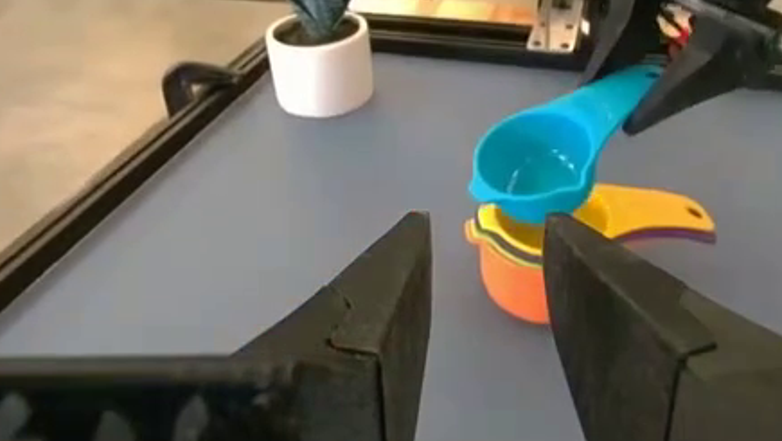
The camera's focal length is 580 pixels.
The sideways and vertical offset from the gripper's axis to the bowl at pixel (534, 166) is 0.045 m to the right and 0.073 m down.
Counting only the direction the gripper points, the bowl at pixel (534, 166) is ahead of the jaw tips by 0.205 m.
